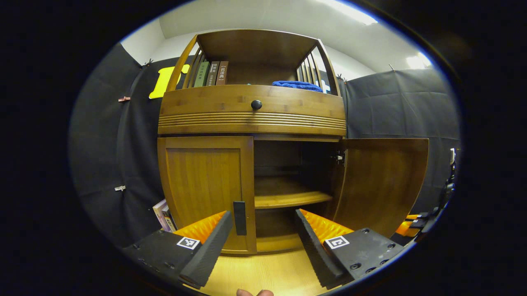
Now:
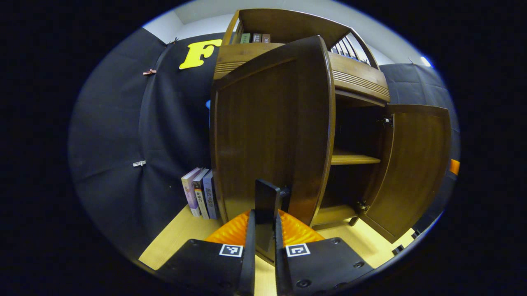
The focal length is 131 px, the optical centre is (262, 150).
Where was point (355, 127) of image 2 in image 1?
[312, 159]
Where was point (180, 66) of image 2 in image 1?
[150, 96]
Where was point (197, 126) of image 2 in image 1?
hidden
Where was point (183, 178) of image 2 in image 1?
[154, 207]
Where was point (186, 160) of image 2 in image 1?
[158, 187]
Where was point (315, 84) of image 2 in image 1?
moved
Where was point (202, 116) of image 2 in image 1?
hidden
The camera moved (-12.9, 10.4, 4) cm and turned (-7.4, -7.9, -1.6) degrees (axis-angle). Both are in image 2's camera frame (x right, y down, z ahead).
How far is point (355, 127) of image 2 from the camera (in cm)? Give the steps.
Match in image 1: (312, 159)
Lens distortion: too large to triangulate
Depth by eye ≈ 48.5 cm
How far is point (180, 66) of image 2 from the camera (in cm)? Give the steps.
Match in image 1: (150, 96)
Lens distortion: too large to triangulate
Depth by eye ≈ 57.8 cm
